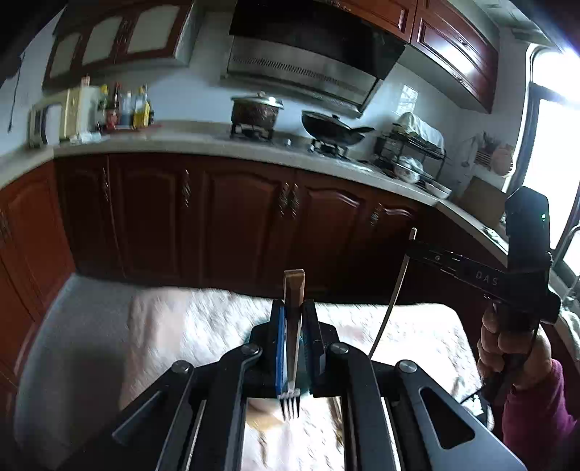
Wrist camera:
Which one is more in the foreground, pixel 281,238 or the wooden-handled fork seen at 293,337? The wooden-handled fork seen at 293,337
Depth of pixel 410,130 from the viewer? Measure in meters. Roughly 1.090 m
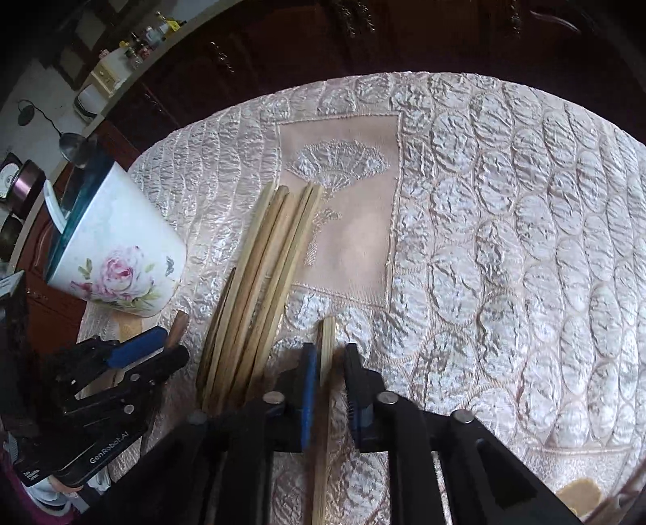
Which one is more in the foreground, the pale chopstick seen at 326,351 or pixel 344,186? The pale chopstick seen at 326,351
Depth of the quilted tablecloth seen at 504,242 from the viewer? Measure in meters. Roughly 0.114 m
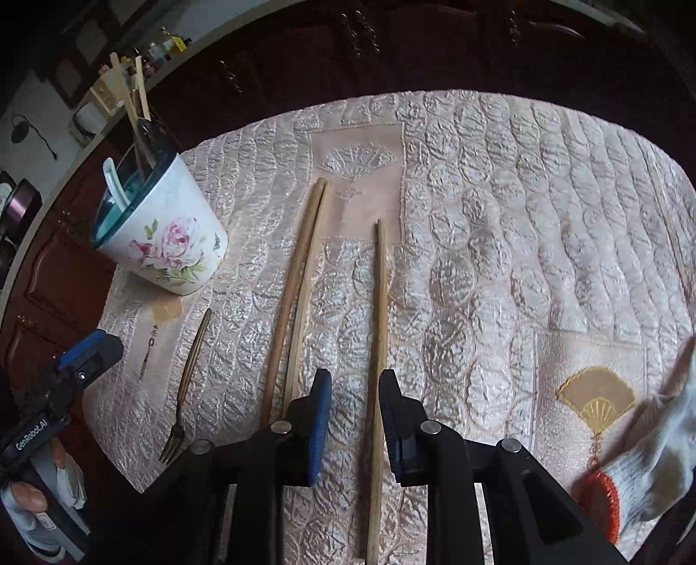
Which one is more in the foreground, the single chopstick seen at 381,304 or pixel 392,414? Pixel 392,414
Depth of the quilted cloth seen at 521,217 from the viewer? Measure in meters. Roughly 0.173 m
